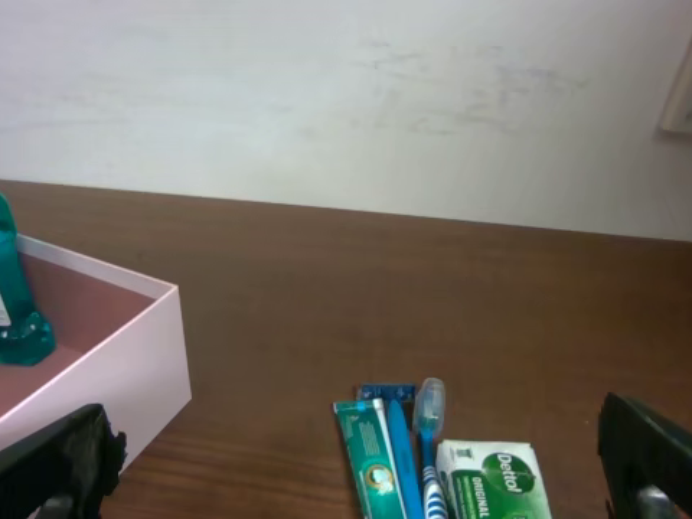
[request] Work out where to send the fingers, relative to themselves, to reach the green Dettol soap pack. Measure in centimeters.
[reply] right: 8.2 cm, down: 13.7 cm, forward: 11.0 cm
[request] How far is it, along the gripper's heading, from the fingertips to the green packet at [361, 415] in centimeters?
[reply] ~16.4 cm
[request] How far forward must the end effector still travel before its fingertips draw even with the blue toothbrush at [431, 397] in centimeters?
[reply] ~16.9 cm
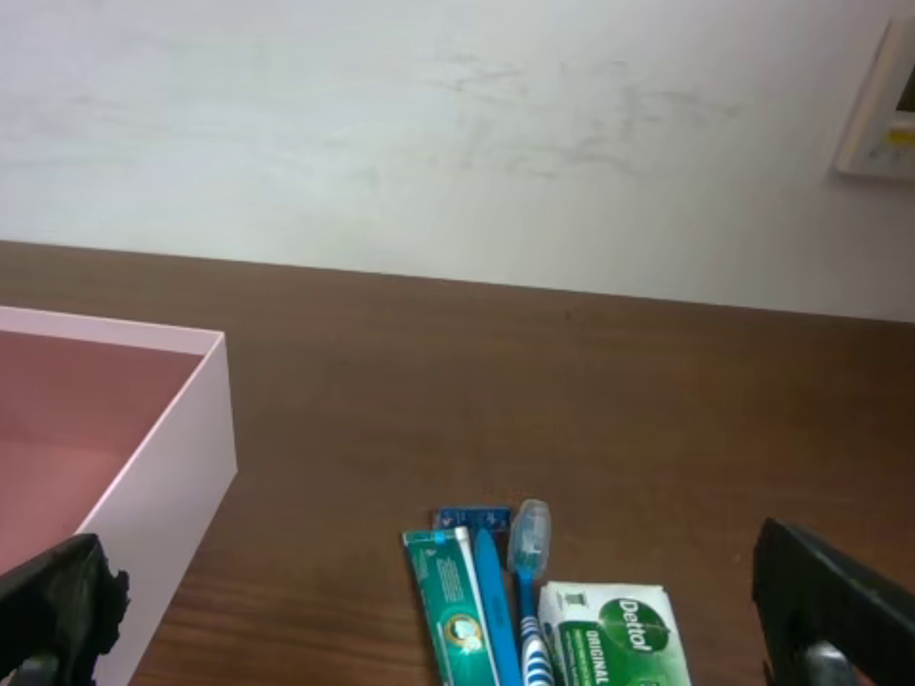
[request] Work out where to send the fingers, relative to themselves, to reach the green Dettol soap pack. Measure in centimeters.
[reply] right: 8.2 cm, down: 13.7 cm, forward: 11.0 cm
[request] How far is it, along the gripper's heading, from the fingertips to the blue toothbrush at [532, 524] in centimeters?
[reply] ~17.0 cm
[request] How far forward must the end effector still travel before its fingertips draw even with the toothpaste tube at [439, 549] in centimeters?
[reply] ~16.4 cm
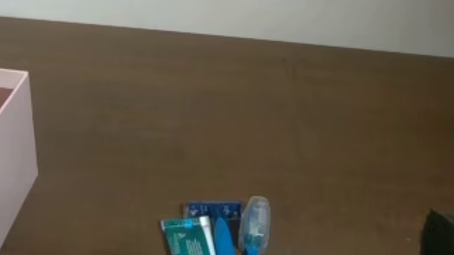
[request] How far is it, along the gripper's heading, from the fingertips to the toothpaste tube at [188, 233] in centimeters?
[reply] ~16.3 cm
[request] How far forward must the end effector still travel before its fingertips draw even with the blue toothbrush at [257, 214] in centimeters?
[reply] ~16.9 cm
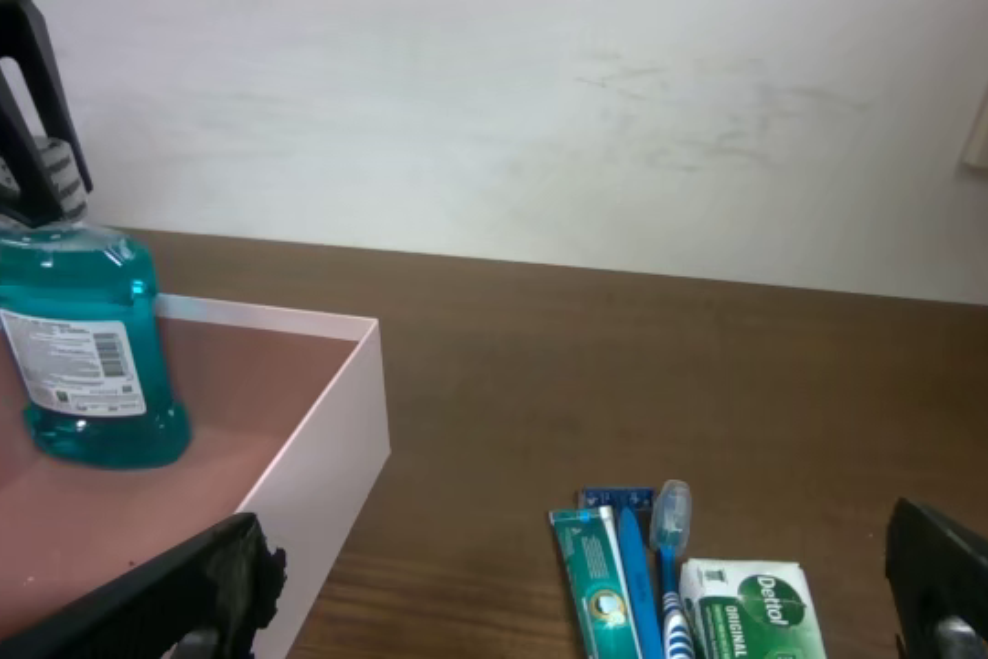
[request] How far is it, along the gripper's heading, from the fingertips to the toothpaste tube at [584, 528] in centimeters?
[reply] ~16.4 cm
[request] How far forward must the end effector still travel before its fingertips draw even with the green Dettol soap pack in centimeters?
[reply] ~11.0 cm
